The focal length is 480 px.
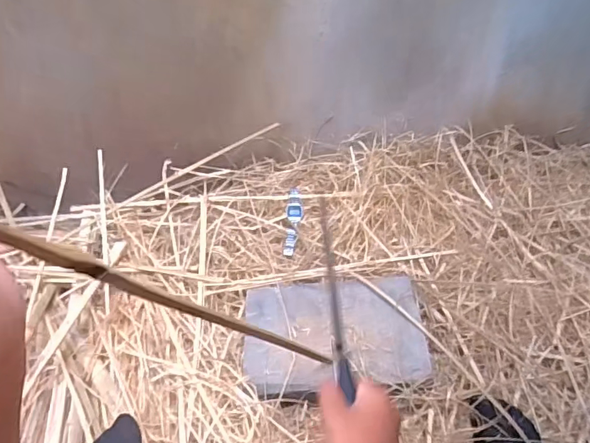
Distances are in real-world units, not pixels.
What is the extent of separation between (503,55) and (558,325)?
520 millimetres

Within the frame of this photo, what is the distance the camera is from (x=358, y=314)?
74.1cm

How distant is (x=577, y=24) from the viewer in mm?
919

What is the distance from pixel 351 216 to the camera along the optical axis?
893mm

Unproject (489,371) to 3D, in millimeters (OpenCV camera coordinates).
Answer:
(316, 243, 776)

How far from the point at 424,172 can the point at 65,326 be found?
2.415ft

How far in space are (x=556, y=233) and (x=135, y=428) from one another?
32.55 inches

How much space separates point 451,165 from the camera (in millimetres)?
1031

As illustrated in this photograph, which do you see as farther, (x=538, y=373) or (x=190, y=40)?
(x=190, y=40)

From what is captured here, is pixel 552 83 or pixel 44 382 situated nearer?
pixel 44 382

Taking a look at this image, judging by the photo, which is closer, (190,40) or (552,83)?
(190,40)

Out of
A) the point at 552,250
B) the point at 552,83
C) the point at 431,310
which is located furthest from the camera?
the point at 552,83

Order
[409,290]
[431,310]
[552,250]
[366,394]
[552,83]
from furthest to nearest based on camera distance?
[552,83], [552,250], [431,310], [409,290], [366,394]

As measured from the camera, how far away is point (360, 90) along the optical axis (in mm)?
954

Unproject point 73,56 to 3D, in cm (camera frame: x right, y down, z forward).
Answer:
(-40.6, -30.2, 87.1)

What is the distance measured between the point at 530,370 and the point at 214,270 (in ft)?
1.832

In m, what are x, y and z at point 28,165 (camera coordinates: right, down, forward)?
(-0.582, -0.121, 1.039)

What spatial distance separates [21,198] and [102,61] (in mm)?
413

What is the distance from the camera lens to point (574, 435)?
0.726 metres

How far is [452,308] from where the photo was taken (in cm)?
83.1

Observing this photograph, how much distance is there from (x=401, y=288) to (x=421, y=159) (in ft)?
1.176

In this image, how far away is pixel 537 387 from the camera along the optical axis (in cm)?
75.8

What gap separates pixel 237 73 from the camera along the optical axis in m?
0.918
